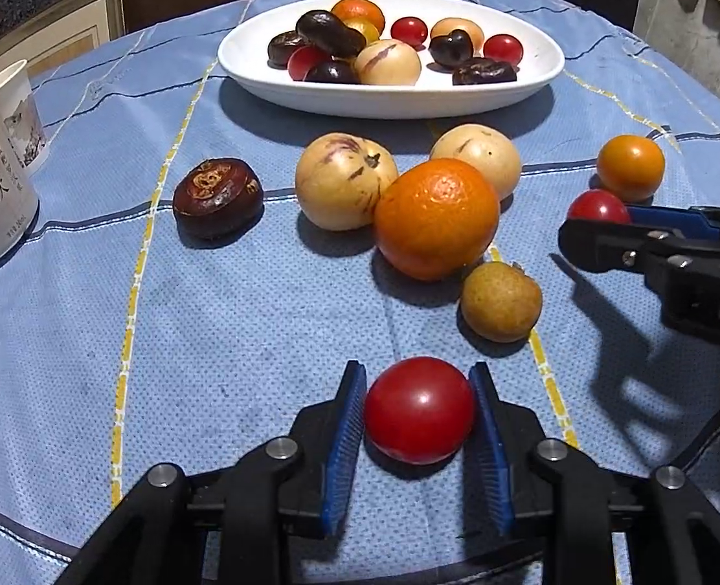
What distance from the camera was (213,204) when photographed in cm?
15.7

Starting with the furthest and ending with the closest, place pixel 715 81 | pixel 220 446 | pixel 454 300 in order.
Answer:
pixel 715 81 → pixel 454 300 → pixel 220 446

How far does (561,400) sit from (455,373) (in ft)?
0.154

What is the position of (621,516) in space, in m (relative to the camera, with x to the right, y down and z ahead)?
(0.049, 0.045, 0.057)

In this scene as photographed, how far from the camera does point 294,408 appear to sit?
12.7 cm

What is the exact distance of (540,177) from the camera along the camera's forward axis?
7.46 inches

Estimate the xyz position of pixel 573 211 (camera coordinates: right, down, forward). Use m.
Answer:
(0.090, -0.035, 0.150)

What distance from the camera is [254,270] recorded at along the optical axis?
0.160 m

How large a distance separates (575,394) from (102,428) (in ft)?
0.571

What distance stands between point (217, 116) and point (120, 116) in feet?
0.343

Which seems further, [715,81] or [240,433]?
[715,81]

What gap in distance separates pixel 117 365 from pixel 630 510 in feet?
0.560

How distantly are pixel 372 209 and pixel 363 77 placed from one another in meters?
0.112

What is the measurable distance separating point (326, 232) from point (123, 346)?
3.93 inches

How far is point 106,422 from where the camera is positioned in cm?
12.4

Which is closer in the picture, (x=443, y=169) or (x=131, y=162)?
(x=443, y=169)

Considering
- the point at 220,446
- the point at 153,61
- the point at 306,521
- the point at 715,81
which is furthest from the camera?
the point at 715,81

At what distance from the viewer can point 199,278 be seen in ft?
0.522

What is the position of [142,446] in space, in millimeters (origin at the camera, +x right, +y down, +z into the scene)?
(-79, 54, 119)

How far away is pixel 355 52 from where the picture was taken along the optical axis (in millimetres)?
210

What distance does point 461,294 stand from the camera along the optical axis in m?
0.135

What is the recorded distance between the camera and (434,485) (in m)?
0.109

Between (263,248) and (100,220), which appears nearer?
(263,248)
